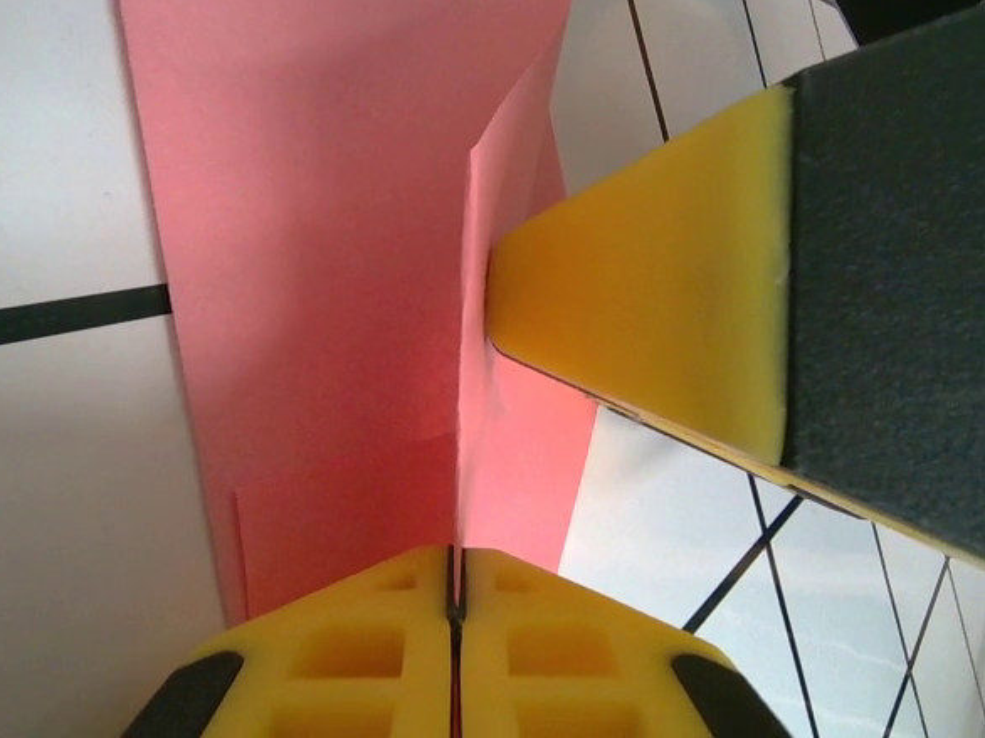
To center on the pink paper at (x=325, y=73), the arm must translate left.
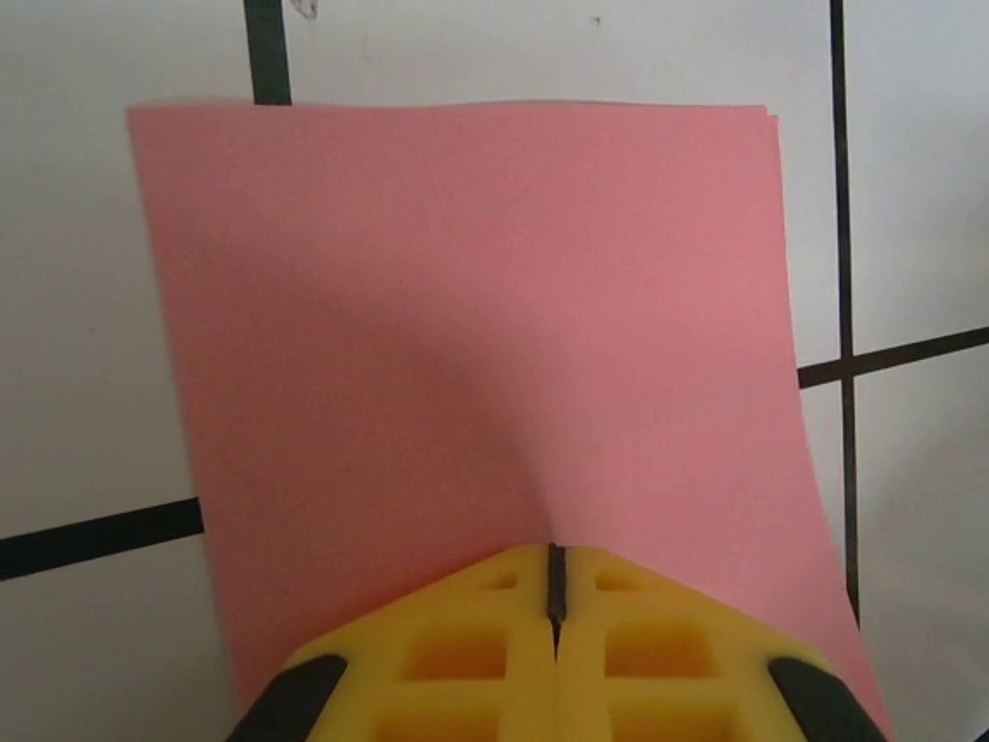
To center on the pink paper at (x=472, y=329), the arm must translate left.
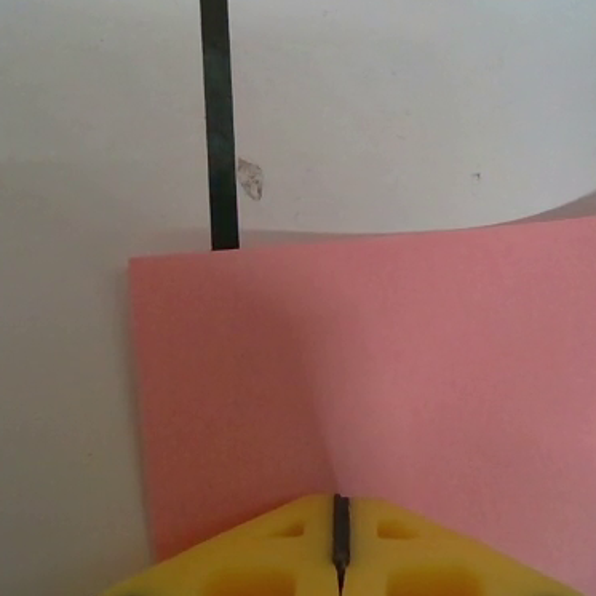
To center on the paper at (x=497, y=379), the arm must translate right.
